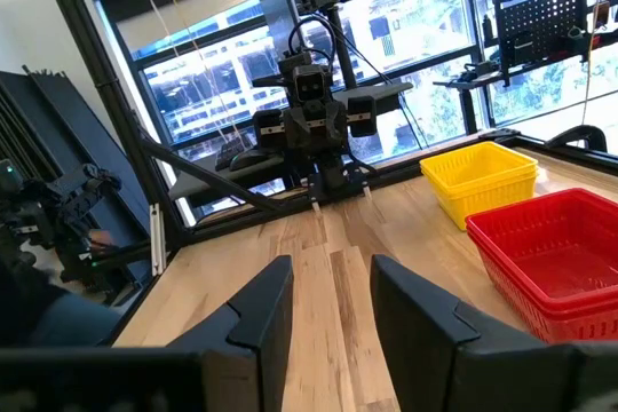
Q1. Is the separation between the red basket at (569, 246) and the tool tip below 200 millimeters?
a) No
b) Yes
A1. a) No

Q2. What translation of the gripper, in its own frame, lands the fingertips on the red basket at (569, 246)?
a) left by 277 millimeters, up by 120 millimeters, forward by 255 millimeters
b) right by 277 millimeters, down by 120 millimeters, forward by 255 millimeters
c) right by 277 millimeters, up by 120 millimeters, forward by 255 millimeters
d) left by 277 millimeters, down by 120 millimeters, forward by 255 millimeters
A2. b) right by 277 millimeters, down by 120 millimeters, forward by 255 millimeters

